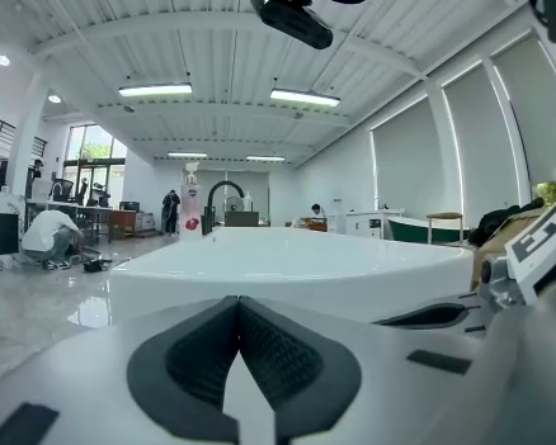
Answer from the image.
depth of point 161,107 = 281 cm
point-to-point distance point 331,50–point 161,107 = 311 cm
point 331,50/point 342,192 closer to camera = point 331,50
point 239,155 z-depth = 485 cm
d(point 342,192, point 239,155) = 282 cm
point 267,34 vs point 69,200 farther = point 69,200
